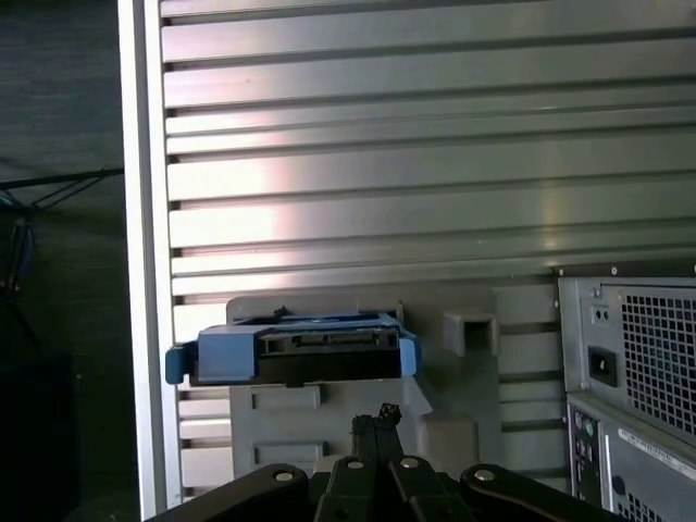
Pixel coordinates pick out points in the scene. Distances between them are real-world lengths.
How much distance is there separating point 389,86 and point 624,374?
278 millimetres

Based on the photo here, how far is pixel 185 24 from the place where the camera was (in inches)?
14.49

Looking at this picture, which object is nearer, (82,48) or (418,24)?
(418,24)

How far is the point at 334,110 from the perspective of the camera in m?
0.360

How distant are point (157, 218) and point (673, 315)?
37.1 centimetres

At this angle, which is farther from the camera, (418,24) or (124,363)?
(124,363)

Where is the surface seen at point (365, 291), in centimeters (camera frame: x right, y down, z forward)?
(1.6, 2.0, 35.4)

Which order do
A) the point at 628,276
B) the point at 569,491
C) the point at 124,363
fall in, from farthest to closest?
the point at 124,363, the point at 569,491, the point at 628,276

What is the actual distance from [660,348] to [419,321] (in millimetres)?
160

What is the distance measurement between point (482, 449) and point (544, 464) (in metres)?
0.055

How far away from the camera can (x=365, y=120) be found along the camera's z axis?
0.359 meters

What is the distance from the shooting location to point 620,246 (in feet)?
1.153

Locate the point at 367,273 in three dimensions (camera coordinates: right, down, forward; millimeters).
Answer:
(17, 5, 356)

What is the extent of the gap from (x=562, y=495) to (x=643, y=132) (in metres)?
0.359

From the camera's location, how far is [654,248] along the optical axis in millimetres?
351

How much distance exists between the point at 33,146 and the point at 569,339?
1.460 meters

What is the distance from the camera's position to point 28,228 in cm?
113.0

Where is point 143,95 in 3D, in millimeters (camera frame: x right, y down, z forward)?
(-175, -148, 367)

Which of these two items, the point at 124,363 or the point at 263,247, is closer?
the point at 263,247

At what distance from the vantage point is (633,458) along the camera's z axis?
0.846 feet

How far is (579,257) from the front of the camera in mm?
352

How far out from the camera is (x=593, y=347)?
0.317 metres

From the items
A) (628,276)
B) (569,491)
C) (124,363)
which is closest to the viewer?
(628,276)
